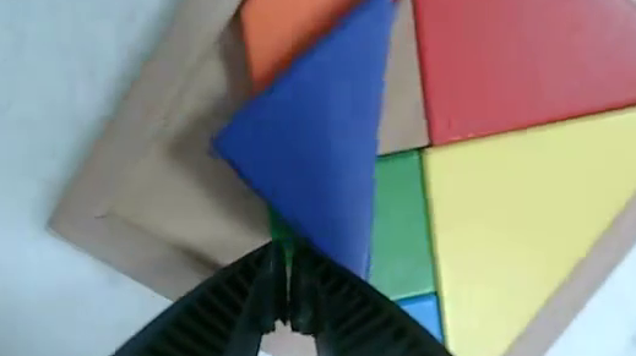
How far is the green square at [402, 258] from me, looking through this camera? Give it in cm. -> about 12.6 cm
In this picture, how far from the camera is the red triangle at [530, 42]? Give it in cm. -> about 11.9 cm
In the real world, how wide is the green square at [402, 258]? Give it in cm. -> about 1.2 cm
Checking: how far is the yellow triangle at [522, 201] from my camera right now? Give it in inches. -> about 4.9 in
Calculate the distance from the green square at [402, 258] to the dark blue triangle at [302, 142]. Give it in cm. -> about 3.6 cm
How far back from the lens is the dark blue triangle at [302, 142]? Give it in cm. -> about 11.4 cm
